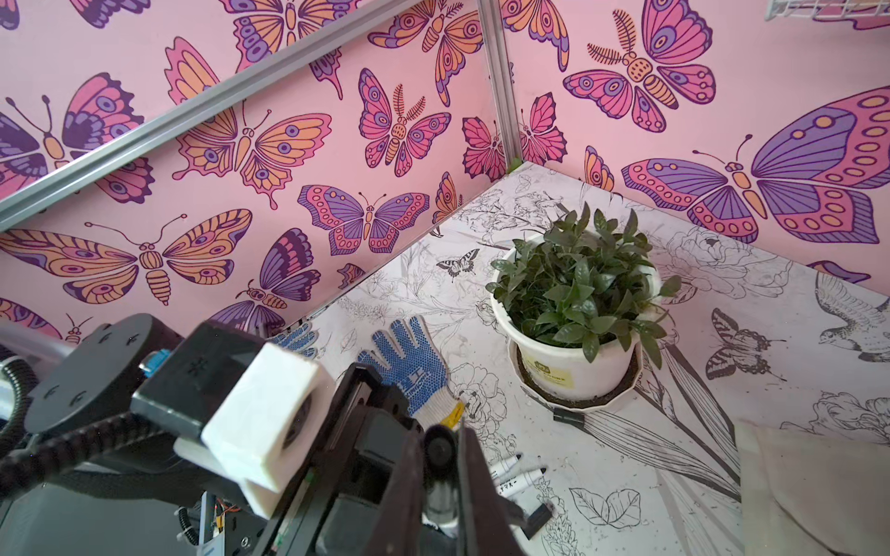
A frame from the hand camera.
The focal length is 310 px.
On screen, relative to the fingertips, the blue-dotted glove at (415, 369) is higher.
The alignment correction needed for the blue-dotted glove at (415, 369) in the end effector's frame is 3 cm left and 27 cm down.
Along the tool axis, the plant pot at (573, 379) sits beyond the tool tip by 19 cm.
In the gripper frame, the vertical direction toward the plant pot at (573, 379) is down.
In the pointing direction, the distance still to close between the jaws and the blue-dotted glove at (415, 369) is 31 cm.
